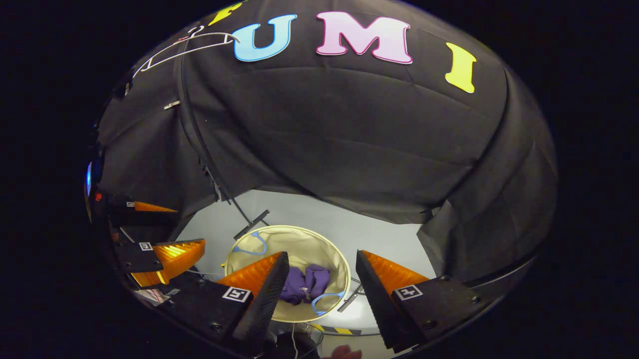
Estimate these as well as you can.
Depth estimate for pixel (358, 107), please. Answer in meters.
0.523 meters or so.
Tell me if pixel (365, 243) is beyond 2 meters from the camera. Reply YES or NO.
NO
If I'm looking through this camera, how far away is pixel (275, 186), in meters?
It's about 1.035 meters away.
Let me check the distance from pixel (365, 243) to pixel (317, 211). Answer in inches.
The distance is about 13.6 inches.
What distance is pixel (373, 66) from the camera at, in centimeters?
Estimated at 38.3 centimeters.
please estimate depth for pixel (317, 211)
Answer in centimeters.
Maybe 91.9 centimeters.
